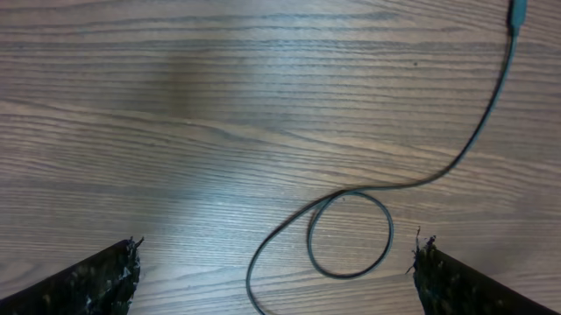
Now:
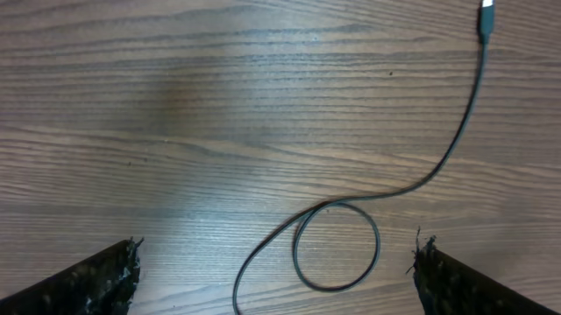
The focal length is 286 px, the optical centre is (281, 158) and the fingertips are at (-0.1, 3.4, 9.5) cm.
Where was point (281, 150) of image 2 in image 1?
[301, 137]
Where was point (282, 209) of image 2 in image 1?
[299, 195]
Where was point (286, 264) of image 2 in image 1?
[299, 250]
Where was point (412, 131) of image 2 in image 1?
[432, 123]
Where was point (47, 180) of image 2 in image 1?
[72, 158]
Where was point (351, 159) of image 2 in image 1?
[370, 149]
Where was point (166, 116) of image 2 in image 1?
[188, 99]
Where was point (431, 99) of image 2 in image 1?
[454, 91]
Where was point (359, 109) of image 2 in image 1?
[382, 99]
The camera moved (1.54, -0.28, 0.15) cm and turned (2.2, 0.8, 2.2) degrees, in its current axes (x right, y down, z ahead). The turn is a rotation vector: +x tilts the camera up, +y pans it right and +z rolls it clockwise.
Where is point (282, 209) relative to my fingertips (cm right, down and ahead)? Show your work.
Same point in image 1: (299, 195)
Lens distortion: small
With the camera's turn undone = (299, 195) rotated by (-2.2, -0.8, -2.2) degrees = (297, 206)
Parallax in x = 297 - 282 = 15 px
Pixels from centre = 297 - 281 = 16 px
Depth = (focal length * move right - pixels from centre * move ahead) / parallax = (286 * 1.54 - 16 * 0.15) / 15 = (440.44 - 2.4) / 15 = 438.04 / 15 = 29.2 cm
Right of the camera = (x - centre x) * depth / focal length = (282 - 281) * 29.2 / 286 = 0.1 cm
Down from the camera = (y - centre y) * depth / focal length = (209 - 158) * 29.2 / 286 = 5.2 cm
Offset = (right, down, depth) - fingertips = (0.1, 5.2, 29.2) - (-0.1, 3.4, 9.5) = (0.2, 1.8, 19.7) cm
Between the fingers? no
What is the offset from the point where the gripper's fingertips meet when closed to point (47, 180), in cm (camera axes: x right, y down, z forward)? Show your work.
Same point in image 1: (72, 158)
Lens distortion: small
With the camera's turn undone = (72, 158) rotated by (-2.2, -0.8, -2.2) degrees = (66, 177)
Parallax in x = 66 - 47 = 19 px
Pixels from centre = 66 - 281 = -215 px
Depth = (focal length * move right - pixels from centre * move ahead) / parallax = (286 * 1.54 - (-215) * 0.15) / 19 = (440.44 - (-32.25)) / 19 = 472.69 / 19 = 24.9 cm
Right of the camera: about -20.7 cm
Down from the camera: about 2.0 cm
Offset = (right, down, depth) - fingertips = (-20.7, 2.0, 24.9) - (-0.1, 3.4, 9.5) = (-20.6, -1.4, 15.4) cm
Between the fingers? no
